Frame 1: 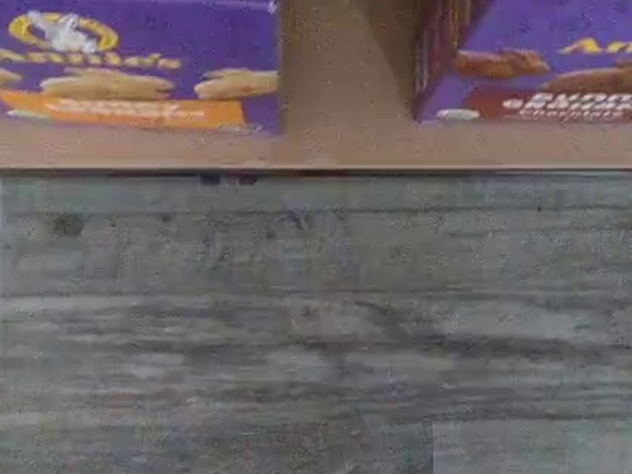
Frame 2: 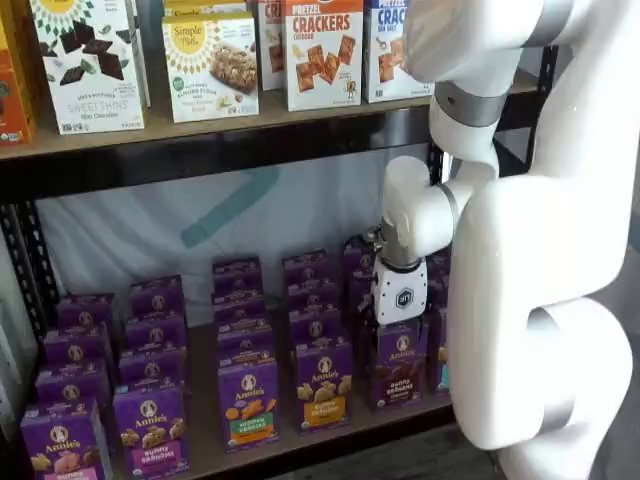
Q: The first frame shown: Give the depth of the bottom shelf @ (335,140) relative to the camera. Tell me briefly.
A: 472 millimeters from the camera.
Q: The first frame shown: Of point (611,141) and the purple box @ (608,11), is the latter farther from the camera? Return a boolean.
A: False
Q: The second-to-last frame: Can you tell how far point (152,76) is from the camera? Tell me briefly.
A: Roughly 346 millimeters from the viewpoint.
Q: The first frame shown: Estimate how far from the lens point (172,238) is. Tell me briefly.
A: Roughly 534 millimeters.
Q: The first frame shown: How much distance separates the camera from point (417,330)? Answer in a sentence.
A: The depth is 533 millimeters.
